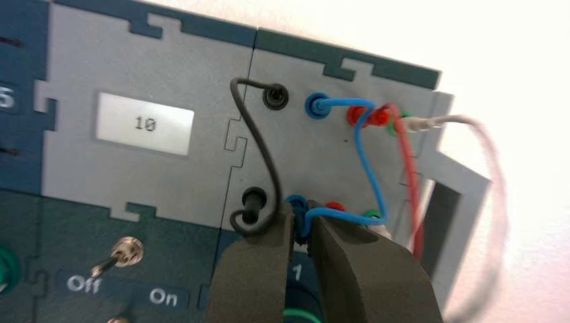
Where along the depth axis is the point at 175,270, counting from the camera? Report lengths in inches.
about 6.6 in
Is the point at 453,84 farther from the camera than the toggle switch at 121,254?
yes
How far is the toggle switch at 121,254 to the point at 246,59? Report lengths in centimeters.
about 12.7 cm
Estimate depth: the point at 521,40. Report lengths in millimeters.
about 236 mm
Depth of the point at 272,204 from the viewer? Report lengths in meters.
about 0.162 m
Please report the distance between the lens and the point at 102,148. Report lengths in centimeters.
about 15.3 cm
